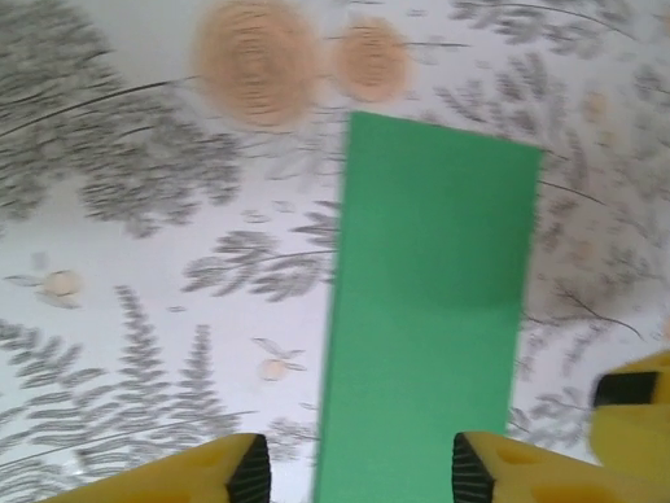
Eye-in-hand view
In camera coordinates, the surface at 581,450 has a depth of 26.0 centimeters.
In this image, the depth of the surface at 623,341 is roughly 26.4 centimeters.
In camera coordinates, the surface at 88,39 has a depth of 14.7 centimeters.
